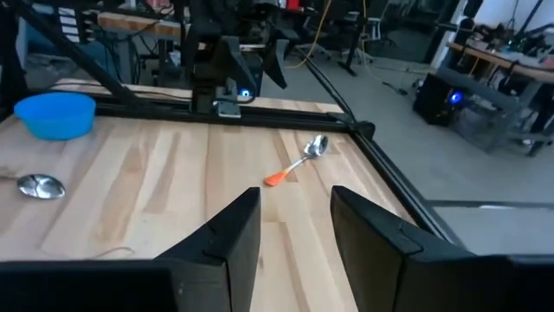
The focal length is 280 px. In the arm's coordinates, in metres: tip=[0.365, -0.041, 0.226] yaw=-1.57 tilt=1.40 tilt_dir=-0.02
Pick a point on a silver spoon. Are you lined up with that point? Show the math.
Silver spoon: pixel (41, 186)
Where the gripper would land if it went straight down: below the image
Offset right in the image ≈ -0.319 m
Offset up in the image ≈ 0.230 m
Image right, in the arm's axes = (cos(yaw), sin(yaw)) = (cos(-1.57), sin(-1.57)) = (0.001, -1.000)
Image up, in the arm's axes = (-sin(yaw), cos(yaw)) = (1.000, 0.001)
Move = offset right × image right + offset up × image up = -0.319 × (0.001, -1.000) + 0.230 × (1.000, 0.001) = (0.230, 0.319) m
New position = tip + move = (0.365, -0.041) + (0.230, 0.319) = (0.595, 0.278) m
Length of the move = √(0.230² + 0.319²) = 0.393 m
Lined up (within 0.02 m)? 0.393 ≥ 0.02, so no
